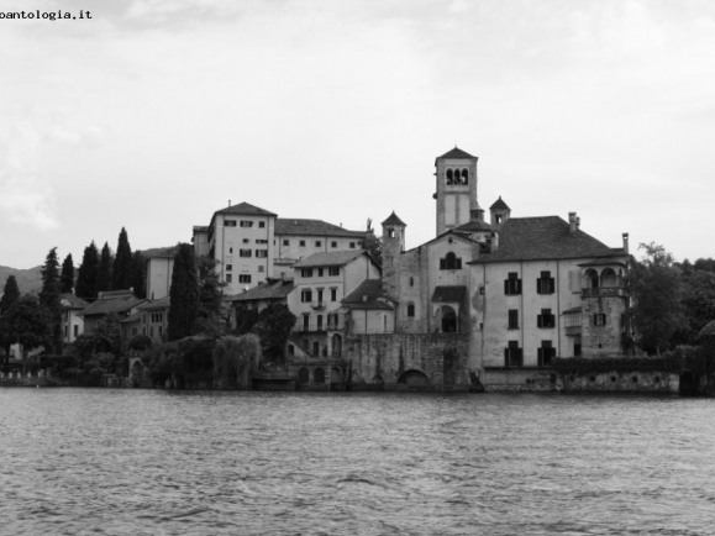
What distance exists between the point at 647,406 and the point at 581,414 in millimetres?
7815

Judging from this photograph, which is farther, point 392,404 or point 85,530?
point 392,404

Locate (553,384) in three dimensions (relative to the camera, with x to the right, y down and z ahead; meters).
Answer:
(14.96, 8.89, 78.88)

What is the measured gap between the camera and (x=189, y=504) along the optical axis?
25.4 meters

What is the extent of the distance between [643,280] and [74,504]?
5899 cm

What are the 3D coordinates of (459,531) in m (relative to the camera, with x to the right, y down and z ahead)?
(2.18, 5.60, 22.01)

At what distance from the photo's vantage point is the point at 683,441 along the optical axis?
127 ft

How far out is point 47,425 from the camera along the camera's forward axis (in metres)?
48.5

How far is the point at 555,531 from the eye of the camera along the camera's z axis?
21747mm

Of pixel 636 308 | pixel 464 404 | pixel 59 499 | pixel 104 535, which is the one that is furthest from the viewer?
pixel 636 308

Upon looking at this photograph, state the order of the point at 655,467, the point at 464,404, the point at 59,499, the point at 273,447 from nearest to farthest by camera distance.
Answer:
the point at 59,499
the point at 655,467
the point at 273,447
the point at 464,404

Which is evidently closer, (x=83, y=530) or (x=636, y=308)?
(x=83, y=530)

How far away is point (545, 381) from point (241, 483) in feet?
177

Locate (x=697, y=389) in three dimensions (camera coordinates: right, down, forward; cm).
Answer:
(2496, 894, 7594)

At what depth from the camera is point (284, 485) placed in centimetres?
2821

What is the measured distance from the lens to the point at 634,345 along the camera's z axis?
260 ft

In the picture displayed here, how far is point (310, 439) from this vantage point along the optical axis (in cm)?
4103

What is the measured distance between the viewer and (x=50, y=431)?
44919 mm

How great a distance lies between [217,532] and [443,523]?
16.2 ft

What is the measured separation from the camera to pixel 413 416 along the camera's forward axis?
173 ft

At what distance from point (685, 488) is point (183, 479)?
13.8 meters

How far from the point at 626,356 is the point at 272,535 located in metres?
59.6

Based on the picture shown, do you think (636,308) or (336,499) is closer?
(336,499)
